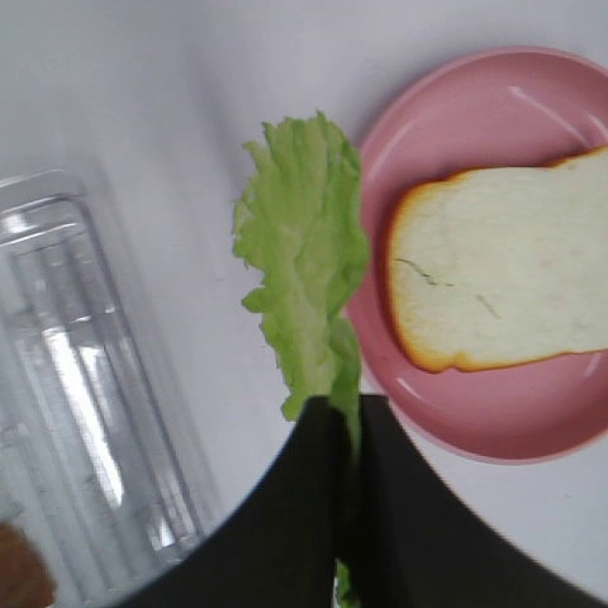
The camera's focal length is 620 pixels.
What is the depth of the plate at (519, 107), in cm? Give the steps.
Actual size ≈ 20.4 cm
Edges: (508, 462), (541, 49)
Apparent size = √((541 − 508)² + (462 − 49)²) = 414 px
Distance from the camera = focal length × actual size ÷ apparent size = 620 × 20.4 ÷ 414 = 30.6 cm
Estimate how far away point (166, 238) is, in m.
0.291
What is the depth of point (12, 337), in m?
0.275
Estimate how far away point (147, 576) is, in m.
0.293
